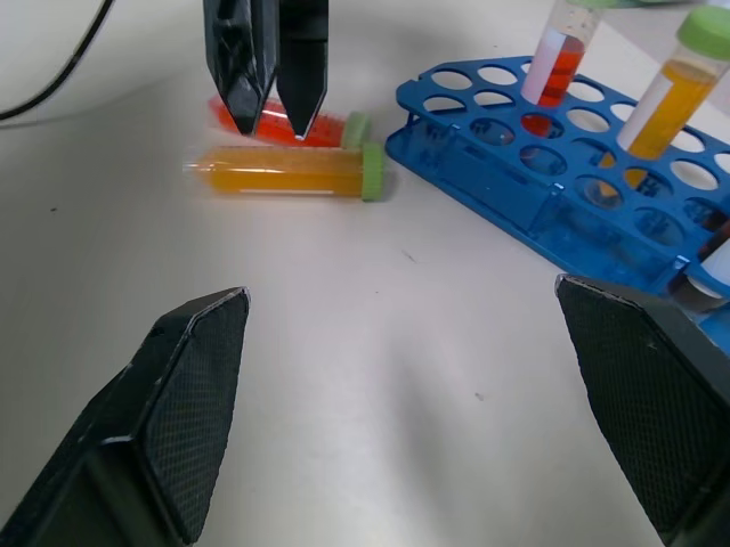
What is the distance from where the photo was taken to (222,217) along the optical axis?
250 millimetres

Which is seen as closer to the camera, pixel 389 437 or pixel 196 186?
pixel 389 437

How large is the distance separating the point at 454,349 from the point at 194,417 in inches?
6.51

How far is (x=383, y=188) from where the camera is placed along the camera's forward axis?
284 mm

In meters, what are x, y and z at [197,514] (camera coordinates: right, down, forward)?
(-0.024, 0.037, 0.070)

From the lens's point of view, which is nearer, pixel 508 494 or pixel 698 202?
pixel 508 494

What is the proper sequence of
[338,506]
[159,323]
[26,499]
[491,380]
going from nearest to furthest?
1. [26,499]
2. [159,323]
3. [338,506]
4. [491,380]

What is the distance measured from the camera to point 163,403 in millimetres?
61

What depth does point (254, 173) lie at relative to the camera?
9.89 inches

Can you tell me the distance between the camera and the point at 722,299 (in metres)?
0.215

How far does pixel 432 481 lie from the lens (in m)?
0.179

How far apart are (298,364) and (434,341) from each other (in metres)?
0.066

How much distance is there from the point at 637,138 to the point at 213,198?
0.249m

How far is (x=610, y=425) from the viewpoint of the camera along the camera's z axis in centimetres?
8.0

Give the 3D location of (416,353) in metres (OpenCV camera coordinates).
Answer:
(0.029, 0.035, 0.214)

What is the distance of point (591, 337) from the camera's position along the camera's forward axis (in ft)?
0.282

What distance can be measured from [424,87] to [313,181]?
99 millimetres
